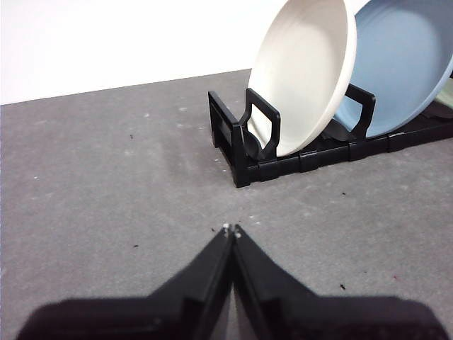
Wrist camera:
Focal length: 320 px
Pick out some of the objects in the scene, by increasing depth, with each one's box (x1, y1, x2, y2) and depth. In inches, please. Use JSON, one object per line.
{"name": "black dish rack", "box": [208, 84, 453, 188], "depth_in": 14.7}
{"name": "white plate", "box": [248, 0, 357, 157], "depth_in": 15.7}
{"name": "blue plate", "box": [334, 0, 453, 137], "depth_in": 15.9}

